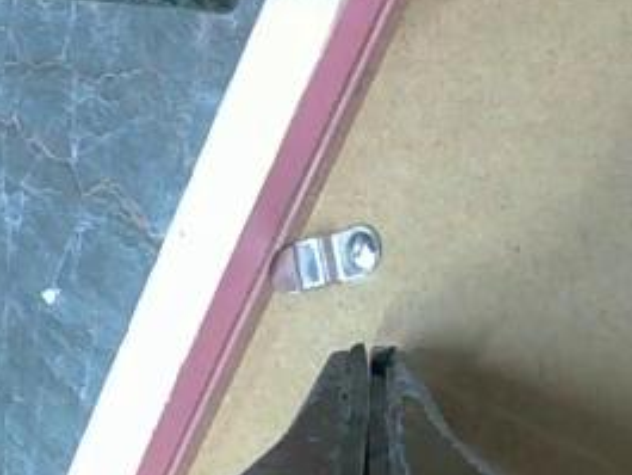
Measure the straight-line distance from point 113,392 to point 268,103. In cm, please. Round it. 6 centimeters
Can you tell if point 113,392 is more than 7 centimeters away from the camera? Yep
the depth at point 268,103 in cm? Round it. 16 centimeters
Point 463,352 is how far from the camera in cm? Round it. 15 centimeters
Which has more distance from the camera: point 249,428 or point 442,25? Point 249,428
Please tell me the depth of point 156,72 as seen from the camera. In cm, please. Round it. 21 centimeters
Is point 387,101 out past 10 centimeters from the camera? Yep
